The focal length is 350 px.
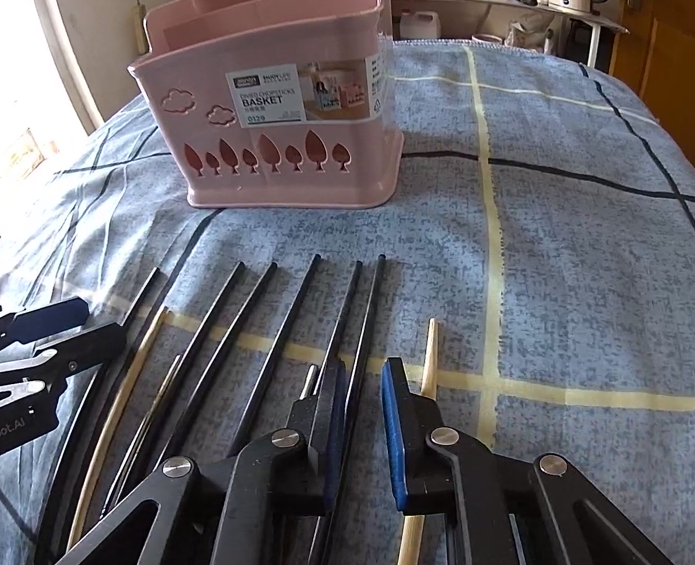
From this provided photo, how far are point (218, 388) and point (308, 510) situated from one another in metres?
0.089

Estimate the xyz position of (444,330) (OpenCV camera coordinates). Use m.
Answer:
(0.040, 0.020, 0.141)

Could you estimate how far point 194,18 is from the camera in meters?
0.159

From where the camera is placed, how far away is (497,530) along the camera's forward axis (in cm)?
4.7

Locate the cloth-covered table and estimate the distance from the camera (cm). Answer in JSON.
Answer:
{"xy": [592, 269], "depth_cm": 14.6}

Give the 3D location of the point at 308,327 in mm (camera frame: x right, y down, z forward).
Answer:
(-17, 20, 153)

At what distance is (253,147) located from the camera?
18.5cm

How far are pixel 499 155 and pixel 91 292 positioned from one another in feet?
0.945

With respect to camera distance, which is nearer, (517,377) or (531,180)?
(517,377)

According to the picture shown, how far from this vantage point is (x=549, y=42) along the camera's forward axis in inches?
38.02

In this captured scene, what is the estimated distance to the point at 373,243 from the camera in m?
0.178

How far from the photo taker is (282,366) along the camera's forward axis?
0.143 meters

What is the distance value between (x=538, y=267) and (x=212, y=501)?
0.530 ft

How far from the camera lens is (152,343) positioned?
0.157 meters

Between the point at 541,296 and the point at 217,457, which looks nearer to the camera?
the point at 217,457

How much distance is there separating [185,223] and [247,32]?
0.128m

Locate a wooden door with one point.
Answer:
[689,23]

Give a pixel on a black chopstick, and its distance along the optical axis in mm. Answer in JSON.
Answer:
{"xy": [357, 355], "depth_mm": 140}

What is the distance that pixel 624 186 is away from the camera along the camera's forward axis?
182 mm

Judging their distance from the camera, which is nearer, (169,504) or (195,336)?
(169,504)
